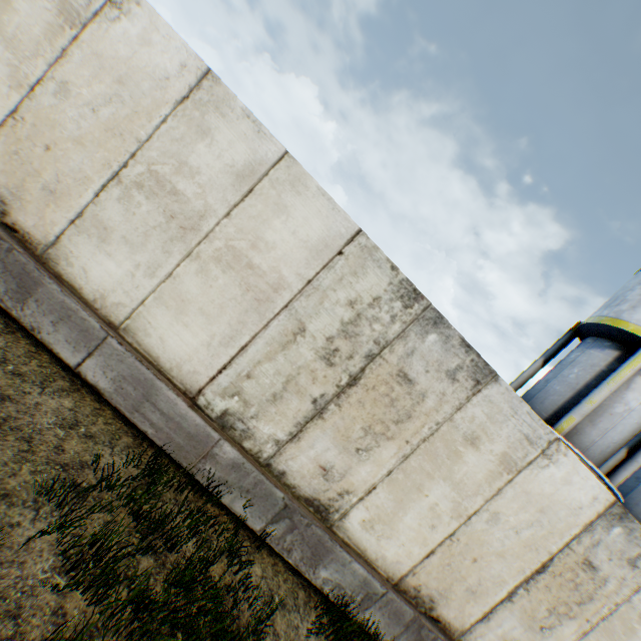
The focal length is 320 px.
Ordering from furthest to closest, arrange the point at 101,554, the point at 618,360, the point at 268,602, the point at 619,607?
the point at 618,360, the point at 619,607, the point at 268,602, the point at 101,554

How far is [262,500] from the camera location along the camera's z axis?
4.11 metres

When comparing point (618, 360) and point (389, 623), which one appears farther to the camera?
point (618, 360)

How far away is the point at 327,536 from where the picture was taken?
4.19 metres

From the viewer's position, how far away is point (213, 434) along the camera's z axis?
4000 millimetres

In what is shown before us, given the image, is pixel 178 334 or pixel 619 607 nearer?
pixel 178 334

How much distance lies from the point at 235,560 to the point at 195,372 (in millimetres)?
2280

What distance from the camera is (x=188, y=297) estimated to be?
3.84 metres

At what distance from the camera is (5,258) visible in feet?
12.2

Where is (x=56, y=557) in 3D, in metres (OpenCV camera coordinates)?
(-2.08, 1.87, 2.53)

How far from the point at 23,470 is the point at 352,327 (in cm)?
342

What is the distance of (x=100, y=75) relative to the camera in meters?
3.54

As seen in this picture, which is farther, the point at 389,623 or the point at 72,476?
the point at 389,623

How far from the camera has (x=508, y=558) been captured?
4.32 meters

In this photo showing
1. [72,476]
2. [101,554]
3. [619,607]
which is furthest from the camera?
[619,607]

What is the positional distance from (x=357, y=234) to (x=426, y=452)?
2.88 metres

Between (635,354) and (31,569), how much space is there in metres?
14.8

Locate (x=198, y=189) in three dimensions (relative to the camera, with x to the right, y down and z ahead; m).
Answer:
(-1.40, -1.51, 3.70)

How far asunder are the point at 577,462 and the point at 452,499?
1699mm

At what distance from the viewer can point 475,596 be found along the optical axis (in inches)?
172

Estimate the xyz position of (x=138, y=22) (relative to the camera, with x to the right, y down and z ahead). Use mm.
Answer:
(-1977, -3241, 3486)

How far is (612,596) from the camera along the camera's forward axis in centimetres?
442

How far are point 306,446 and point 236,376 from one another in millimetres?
1262
